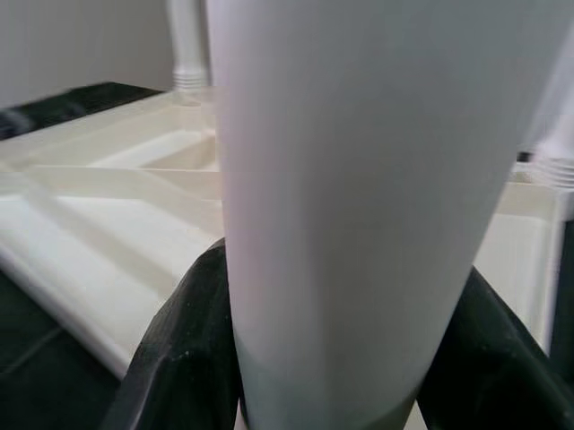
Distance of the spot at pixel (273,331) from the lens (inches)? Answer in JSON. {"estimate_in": 2.1}
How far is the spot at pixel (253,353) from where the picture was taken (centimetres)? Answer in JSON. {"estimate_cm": 5.9}
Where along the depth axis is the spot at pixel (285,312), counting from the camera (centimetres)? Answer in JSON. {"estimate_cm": 5.2}
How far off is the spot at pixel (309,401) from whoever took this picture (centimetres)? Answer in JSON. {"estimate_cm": 5.8}
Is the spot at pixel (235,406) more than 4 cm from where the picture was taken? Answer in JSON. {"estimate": true}
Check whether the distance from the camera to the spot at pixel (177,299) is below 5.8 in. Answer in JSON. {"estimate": true}
